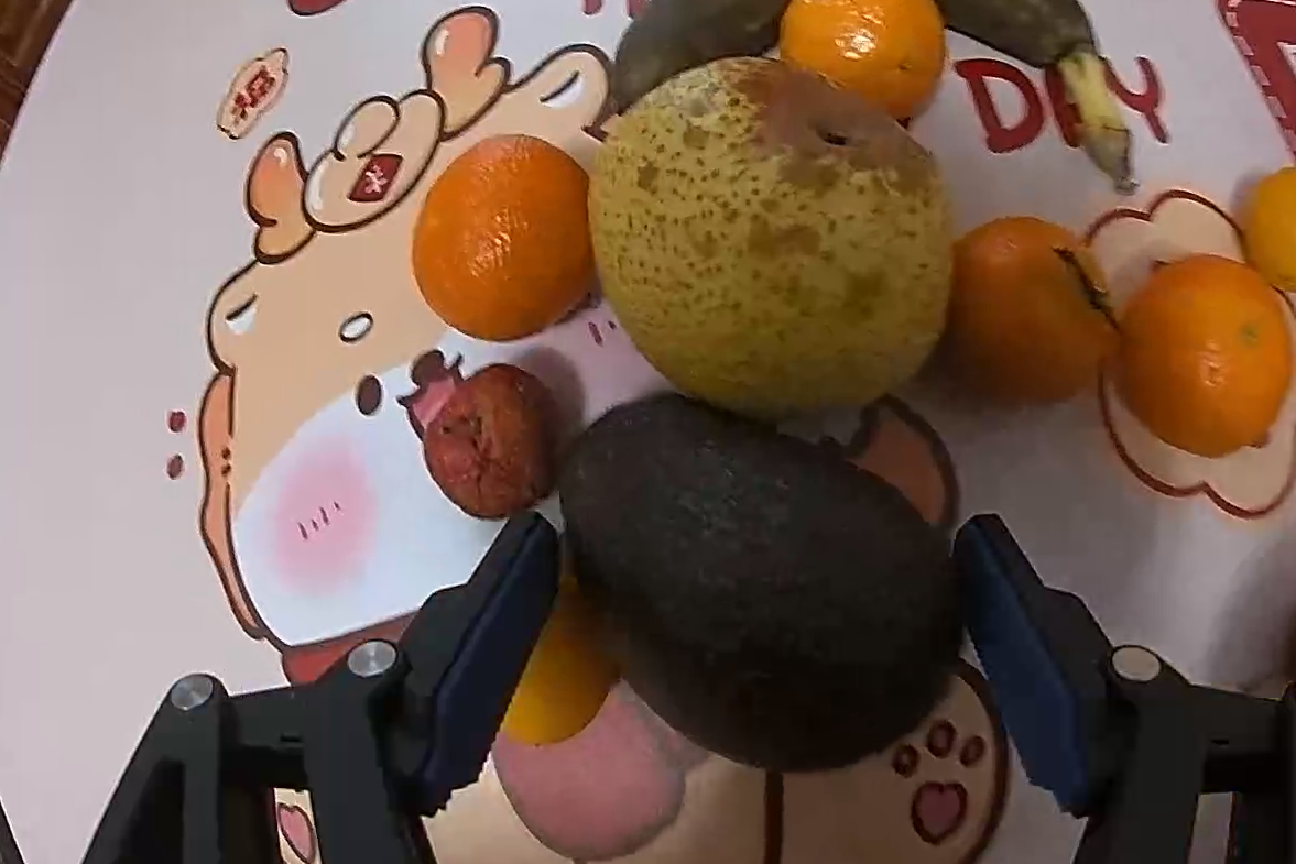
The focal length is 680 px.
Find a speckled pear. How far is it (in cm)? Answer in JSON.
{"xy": [771, 234], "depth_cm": 9.9}
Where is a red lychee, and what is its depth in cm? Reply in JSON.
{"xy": [490, 438], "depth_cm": 12.5}
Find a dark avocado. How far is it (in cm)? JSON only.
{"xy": [765, 576], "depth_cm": 9.2}
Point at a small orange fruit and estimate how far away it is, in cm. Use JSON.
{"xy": [556, 675], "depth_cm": 11.7}
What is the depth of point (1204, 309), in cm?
11.9
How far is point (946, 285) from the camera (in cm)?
11.5
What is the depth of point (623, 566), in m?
0.10
